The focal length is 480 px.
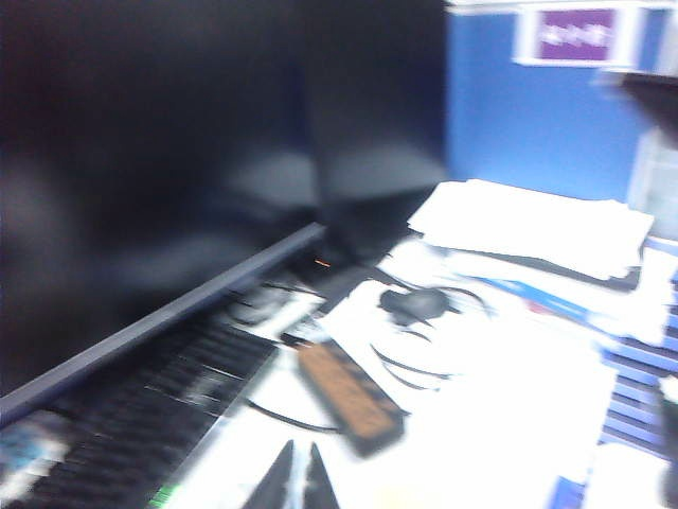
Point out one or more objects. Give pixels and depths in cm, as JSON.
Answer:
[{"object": "brown box", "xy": [349, 391], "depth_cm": 60.6}, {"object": "keyboard", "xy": [128, 425], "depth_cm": 56.2}]

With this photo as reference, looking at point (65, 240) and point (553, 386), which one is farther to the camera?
point (553, 386)

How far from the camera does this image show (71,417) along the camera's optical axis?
619 mm

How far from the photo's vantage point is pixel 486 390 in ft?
2.10

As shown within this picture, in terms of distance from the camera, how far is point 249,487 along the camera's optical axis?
0.53 meters

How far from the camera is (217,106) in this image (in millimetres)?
566

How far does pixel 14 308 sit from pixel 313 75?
46.0cm

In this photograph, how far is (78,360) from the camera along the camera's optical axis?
512mm

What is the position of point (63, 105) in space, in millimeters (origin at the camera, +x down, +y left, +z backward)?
(-134, 253, -430)

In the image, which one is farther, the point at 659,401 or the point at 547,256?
the point at 547,256

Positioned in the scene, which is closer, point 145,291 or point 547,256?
point 145,291

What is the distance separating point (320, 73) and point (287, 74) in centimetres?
6.5

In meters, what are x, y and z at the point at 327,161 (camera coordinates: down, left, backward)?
(-0.149, 0.032, -0.760)

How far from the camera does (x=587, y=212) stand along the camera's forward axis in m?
0.94

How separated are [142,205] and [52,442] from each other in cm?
30.2

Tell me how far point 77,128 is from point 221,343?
0.35 meters

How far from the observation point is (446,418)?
1.976 feet

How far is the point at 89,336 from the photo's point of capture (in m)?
0.52
